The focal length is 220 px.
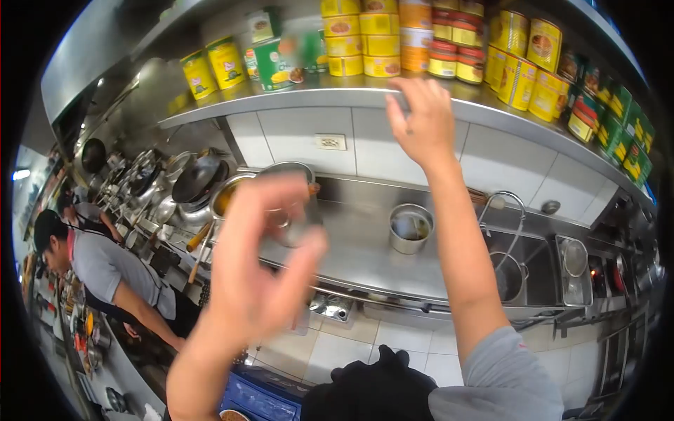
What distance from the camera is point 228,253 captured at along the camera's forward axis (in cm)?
13.7

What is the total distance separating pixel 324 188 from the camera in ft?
4.471

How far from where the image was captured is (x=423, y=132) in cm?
25.9

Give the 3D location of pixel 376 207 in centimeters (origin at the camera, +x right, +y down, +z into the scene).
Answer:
(20.4, -4.8, 126.4)

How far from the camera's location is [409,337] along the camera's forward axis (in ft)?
4.176

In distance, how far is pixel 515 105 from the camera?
0.954ft

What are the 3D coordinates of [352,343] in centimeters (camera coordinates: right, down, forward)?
(6.9, 85.2, 125.9)

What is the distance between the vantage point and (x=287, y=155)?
35.39 inches

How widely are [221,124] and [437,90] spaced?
97.4 cm

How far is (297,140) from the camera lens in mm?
850

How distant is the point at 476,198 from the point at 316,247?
77.8cm

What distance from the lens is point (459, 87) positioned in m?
0.407

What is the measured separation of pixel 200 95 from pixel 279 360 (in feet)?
5.292

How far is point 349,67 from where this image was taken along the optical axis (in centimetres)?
39.9

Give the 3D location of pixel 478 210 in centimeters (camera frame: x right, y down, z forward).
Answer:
(56.0, -2.4, 76.0)

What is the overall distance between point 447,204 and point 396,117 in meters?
0.148
